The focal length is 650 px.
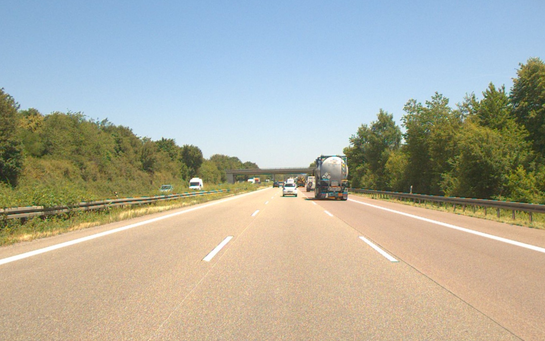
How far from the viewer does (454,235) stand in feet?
62.6

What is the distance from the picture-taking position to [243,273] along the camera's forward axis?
35.8 ft

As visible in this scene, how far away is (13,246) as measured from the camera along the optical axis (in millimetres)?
16258

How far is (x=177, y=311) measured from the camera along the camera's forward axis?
25.6 ft

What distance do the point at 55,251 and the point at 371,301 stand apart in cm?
890

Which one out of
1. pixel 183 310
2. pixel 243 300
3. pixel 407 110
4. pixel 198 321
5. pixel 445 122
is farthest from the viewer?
pixel 407 110

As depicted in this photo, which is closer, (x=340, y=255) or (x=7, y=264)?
(x=7, y=264)

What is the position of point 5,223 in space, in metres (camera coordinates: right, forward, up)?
(-7.50, 18.49, -1.43)

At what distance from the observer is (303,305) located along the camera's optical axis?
808cm

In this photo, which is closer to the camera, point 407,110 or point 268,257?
point 268,257

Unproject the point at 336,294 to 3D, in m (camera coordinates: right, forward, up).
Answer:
(0.88, 8.76, -1.61)

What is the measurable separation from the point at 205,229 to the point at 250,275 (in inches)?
412

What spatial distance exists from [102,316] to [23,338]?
1.14 meters

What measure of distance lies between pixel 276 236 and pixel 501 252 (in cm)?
665

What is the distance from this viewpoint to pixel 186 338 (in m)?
6.40

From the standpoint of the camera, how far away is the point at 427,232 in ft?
65.8

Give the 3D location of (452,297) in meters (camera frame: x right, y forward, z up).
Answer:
(2.44, 8.67, -1.64)

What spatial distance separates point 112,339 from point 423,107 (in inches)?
2302

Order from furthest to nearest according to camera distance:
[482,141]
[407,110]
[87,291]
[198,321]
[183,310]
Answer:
[407,110] → [482,141] → [87,291] → [183,310] → [198,321]

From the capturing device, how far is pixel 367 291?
906 cm

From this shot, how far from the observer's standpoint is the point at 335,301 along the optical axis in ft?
27.1

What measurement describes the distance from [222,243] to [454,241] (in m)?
6.03
